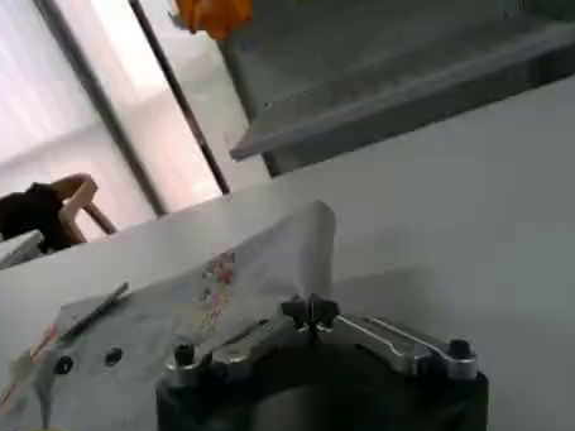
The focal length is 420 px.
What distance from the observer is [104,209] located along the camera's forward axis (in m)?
2.115

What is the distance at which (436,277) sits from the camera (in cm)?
28.4

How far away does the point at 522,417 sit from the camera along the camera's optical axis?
0.179 meters

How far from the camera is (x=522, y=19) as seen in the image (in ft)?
3.752

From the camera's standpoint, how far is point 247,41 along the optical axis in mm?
1391

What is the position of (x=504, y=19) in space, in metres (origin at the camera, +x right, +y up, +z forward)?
(0.641, 0.577, 1.214)

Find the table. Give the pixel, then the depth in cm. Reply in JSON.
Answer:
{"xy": [546, 206], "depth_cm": 30.2}

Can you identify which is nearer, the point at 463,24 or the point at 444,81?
the point at 444,81

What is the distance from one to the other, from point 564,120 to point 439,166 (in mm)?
128

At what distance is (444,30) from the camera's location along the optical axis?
1289 millimetres

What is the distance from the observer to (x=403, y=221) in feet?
1.199

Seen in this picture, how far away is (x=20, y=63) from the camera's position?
1.830 meters

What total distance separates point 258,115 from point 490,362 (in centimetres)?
129.5

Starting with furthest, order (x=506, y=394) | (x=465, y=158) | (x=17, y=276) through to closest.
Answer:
1. (x=17, y=276)
2. (x=465, y=158)
3. (x=506, y=394)

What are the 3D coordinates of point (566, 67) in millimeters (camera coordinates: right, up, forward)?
(736, 389, 1078)

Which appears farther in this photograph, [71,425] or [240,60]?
[240,60]

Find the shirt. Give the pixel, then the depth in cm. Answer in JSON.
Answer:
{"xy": [180, 315], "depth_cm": 34.2}

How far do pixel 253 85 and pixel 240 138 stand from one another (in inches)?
11.66

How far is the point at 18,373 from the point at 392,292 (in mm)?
343
